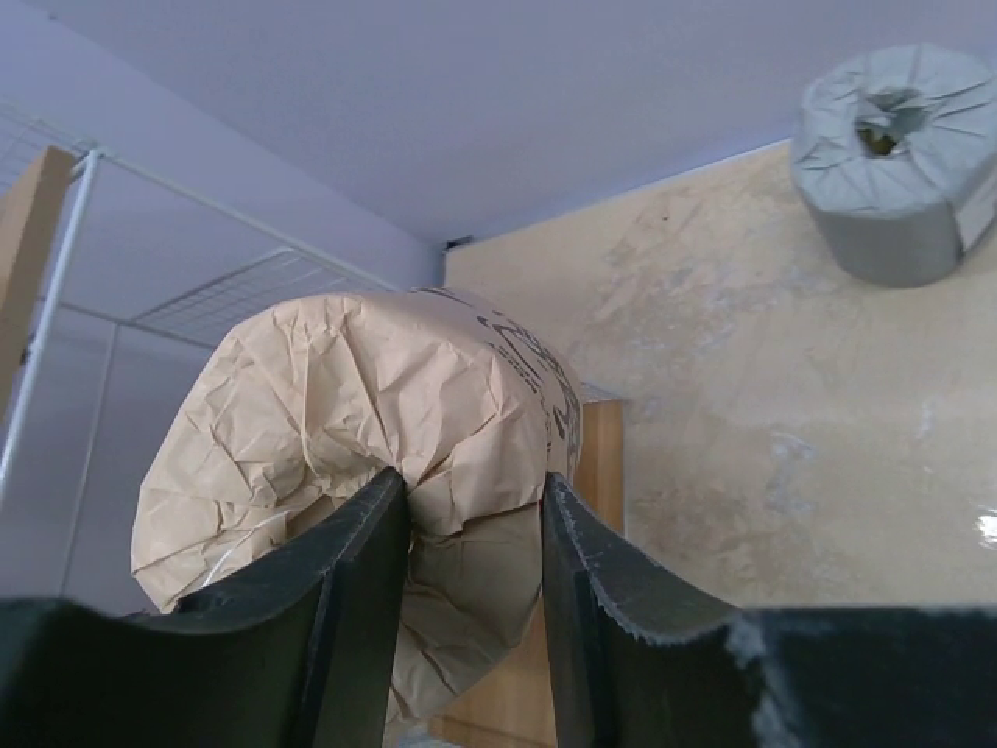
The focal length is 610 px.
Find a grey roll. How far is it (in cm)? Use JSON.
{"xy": [894, 141], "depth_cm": 32.2}
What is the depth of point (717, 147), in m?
0.512
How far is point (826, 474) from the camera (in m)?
0.407
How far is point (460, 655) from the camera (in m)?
0.134
